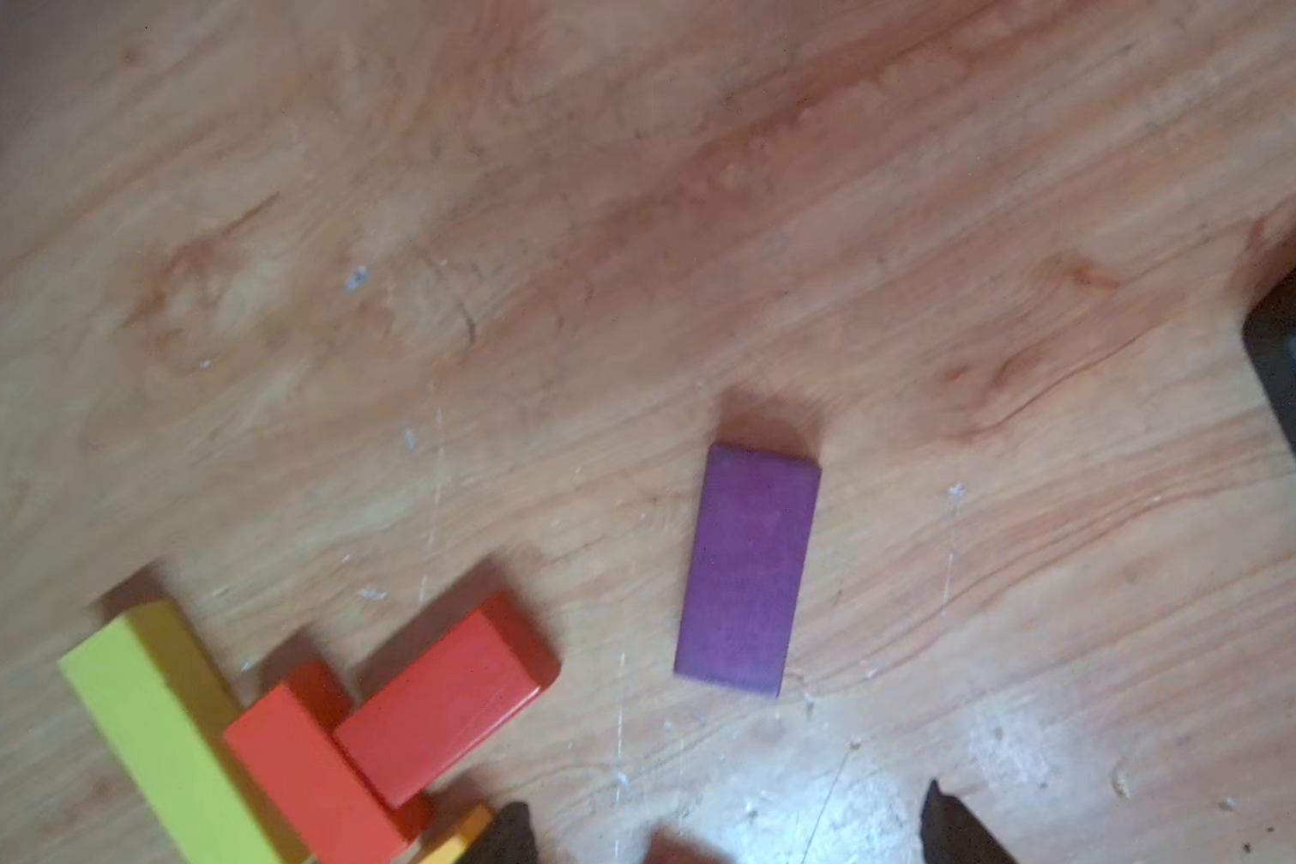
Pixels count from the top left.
What depth does the camera see the red block at pixel <356, 834> at?
A) 71.6 cm B) 17.3 cm C) 27.8 cm D) 44.6 cm
B)
What depth does the camera see the long yellow block at pixel <161, 705> at?
A) 17.5 cm B) 8.4 cm
A)
What depth does the camera see the purple block at pixel <756, 512> at?
A) 14.6 cm B) 67.4 cm C) 31.4 cm
A)
Not the length, the width: how wide is the purple block at pixel <756, 512>?
A) 12.0 cm B) 24.6 cm C) 5.8 cm D) 2.8 cm
D)
In the real world, how long is the purple block at pixel <756, 512>?
A) 8.2 cm B) 5.9 cm
B)
